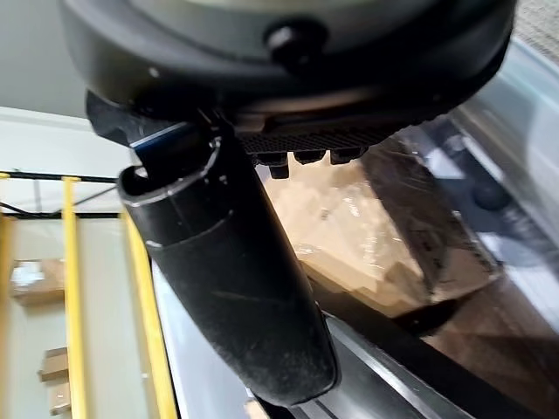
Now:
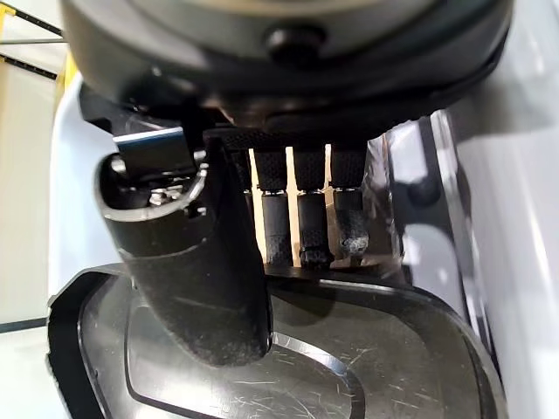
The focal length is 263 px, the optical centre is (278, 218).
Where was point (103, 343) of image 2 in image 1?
out of view
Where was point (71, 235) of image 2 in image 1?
[177, 345]
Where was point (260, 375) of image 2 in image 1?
out of view
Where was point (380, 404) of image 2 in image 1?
out of view
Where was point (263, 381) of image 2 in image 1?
out of view
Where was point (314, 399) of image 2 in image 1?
out of view
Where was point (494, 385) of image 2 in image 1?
out of view
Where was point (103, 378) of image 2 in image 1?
out of view
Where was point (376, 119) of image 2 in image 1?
on the gripper
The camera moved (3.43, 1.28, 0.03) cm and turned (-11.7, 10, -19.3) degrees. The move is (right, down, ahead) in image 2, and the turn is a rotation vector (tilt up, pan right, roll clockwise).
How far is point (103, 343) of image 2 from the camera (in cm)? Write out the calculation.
Same point in image 1: out of view, so can't triangulate
Estimated depth ≈ 21.1 cm
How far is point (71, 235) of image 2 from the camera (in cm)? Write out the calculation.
Same point in image 1: (177, 345)
Lens distortion: small
Corrected for the turn = (177, 345) rotated by (11.7, -10, 19.3) degrees = (99, 245)
Shift in x = 99 − 71 = 28 px
Pixels from centre = 99 − 278 = -179 px
Depth = (focal length × move right − pixels from centre × move ahead) ÷ shift = (263 × 3.43 − (-179) × 0.03) ÷ 28 = (902.09 − (-5.37)) ÷ 28 = 907.46 ÷ 28 = 32.4 cm
